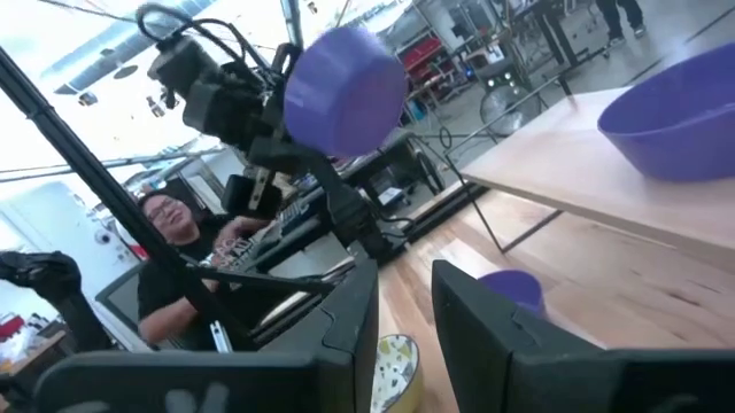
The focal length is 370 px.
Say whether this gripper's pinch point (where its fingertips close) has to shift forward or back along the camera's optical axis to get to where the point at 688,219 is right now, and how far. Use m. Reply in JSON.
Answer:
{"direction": "forward", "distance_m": 0.102}

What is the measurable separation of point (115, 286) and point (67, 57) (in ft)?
10.523

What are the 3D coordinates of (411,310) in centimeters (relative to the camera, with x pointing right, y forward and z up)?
(6.9, 59.6, -16.2)

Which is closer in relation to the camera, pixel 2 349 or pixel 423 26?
pixel 2 349

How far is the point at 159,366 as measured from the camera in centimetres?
3.5

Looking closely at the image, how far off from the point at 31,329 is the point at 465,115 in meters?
5.026

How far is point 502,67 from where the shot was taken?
14.833 feet

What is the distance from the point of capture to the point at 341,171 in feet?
4.448

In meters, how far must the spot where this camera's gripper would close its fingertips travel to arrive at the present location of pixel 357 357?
0.049

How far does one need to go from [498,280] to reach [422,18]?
4834 mm

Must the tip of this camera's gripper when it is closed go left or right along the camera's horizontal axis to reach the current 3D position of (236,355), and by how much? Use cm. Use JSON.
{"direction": "left", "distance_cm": 2.3}

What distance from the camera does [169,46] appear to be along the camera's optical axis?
15.34 inches

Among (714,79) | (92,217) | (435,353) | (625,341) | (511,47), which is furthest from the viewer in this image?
(511,47)

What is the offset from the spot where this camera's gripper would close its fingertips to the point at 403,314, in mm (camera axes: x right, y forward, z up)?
(46, 490, -152)

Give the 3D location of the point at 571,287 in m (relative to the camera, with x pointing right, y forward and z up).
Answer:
(0.238, 0.434, -0.092)

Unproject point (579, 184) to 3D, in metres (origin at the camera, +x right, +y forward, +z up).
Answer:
(0.179, 0.314, 0.022)

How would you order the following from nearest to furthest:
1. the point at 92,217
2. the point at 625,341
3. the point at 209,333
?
1. the point at 625,341
2. the point at 209,333
3. the point at 92,217

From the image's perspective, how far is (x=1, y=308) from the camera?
3198 mm

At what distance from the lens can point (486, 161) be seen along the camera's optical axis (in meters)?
0.508

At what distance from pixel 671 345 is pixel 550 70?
4.921m

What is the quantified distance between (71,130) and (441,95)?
4.575m

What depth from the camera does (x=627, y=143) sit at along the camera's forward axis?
237 millimetres

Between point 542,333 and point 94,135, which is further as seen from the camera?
point 94,135

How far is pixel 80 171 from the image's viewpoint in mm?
688

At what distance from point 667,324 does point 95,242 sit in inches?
178.31

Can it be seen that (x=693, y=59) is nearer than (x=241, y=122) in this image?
Yes

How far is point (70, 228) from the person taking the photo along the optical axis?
360.7 cm
